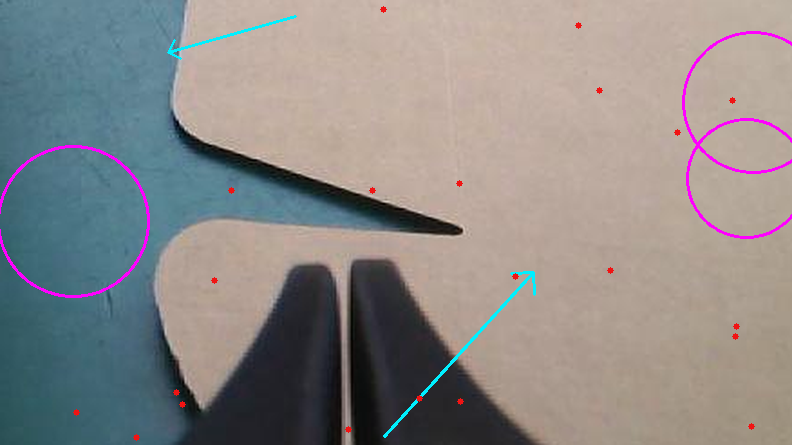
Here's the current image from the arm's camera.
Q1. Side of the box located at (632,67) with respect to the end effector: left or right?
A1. right

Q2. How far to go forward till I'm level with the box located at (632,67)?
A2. approximately 22.6 centimetres

